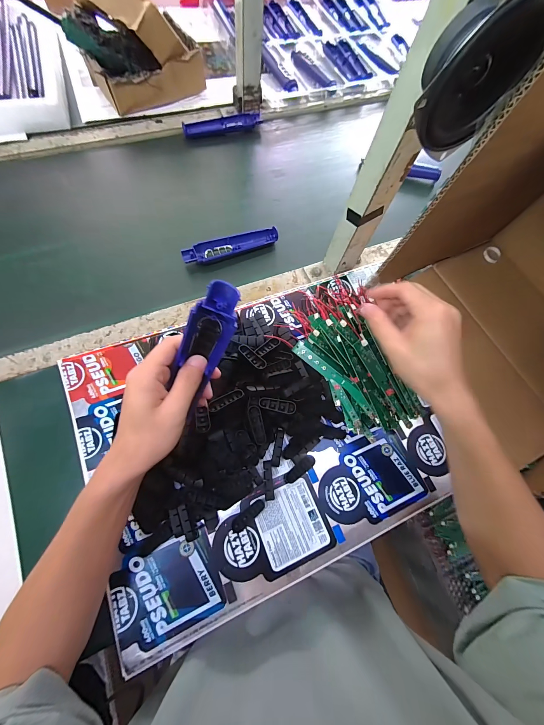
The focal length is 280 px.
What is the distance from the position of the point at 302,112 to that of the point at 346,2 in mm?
462

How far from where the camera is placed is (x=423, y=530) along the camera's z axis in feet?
2.07

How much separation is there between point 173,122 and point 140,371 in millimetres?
628

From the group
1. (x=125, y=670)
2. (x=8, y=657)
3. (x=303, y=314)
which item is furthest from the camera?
(x=303, y=314)

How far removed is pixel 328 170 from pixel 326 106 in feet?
0.73

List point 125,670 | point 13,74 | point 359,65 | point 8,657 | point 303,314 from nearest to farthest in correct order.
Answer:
1. point 8,657
2. point 125,670
3. point 303,314
4. point 13,74
5. point 359,65

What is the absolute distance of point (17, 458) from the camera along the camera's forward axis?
0.37m

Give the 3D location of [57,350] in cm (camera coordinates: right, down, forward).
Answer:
(-31.7, -1.8, 41.7)

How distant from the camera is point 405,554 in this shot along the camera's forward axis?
2.266 ft

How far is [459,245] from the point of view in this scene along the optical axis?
50.9 centimetres

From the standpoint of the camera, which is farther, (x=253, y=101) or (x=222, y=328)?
(x=253, y=101)

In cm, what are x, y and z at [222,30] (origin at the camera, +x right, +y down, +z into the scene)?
(-12.4, -82.4, 70.3)

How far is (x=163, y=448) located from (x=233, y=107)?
74.8 cm

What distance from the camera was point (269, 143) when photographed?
63.8cm

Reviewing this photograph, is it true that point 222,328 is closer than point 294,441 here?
Yes

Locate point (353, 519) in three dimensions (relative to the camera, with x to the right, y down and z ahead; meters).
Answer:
(0.106, 0.203, 0.366)

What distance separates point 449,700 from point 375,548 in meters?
0.61

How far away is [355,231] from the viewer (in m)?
0.41

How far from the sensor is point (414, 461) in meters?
0.40

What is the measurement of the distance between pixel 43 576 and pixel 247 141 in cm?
80.3

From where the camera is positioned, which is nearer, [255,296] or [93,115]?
[255,296]

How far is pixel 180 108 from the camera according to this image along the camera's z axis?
621 millimetres

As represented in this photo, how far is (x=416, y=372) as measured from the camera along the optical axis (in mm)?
275
